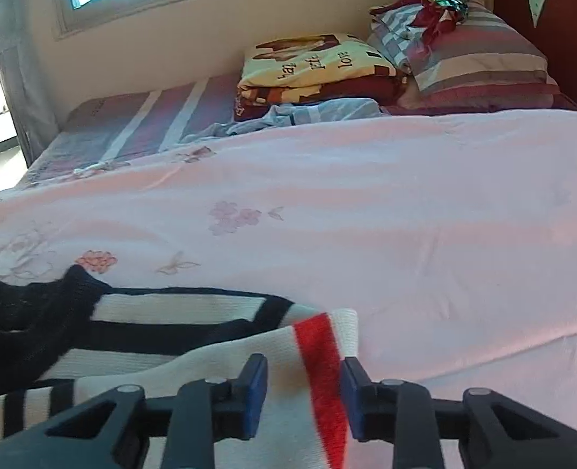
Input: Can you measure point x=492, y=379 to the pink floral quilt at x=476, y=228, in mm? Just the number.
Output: 117
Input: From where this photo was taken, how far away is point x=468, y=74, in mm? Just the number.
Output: 997
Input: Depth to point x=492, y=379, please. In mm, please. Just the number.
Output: 171
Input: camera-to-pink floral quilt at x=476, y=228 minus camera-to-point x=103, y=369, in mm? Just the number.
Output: 53
